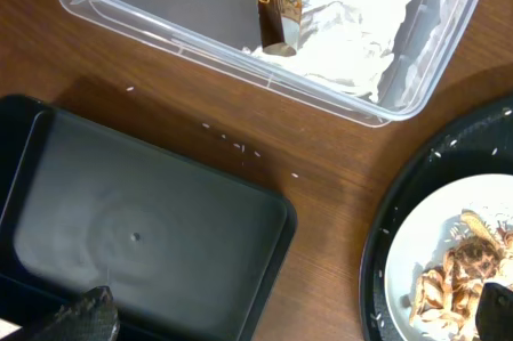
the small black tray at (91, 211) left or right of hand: left
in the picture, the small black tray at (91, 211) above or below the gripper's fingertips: above
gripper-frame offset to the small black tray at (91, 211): left 19.6 cm / down 11.3 cm / forward 22.5 cm
